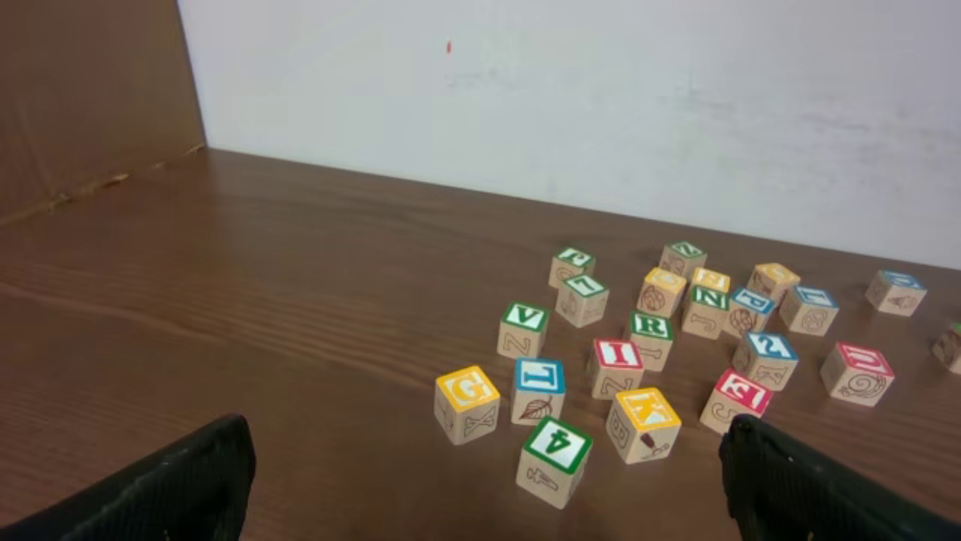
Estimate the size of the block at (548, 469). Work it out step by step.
Real span ≈ 4.2 cm
Edges: (534, 495), (572, 427)
Span in the image = √((572 - 534)² + (495 - 427)²) = 78 px
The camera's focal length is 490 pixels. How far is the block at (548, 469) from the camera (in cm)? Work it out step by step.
Distance from the camera = focal length × real span / span in the image = 490 × 4.2 / 78 = 26.4 cm
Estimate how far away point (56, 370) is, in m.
0.32
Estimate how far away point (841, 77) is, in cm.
49.0
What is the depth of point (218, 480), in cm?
8.5
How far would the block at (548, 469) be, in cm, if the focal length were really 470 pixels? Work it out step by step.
Distance from the camera = focal length × real span / span in the image = 470 × 4.2 / 78 = 25.3 cm
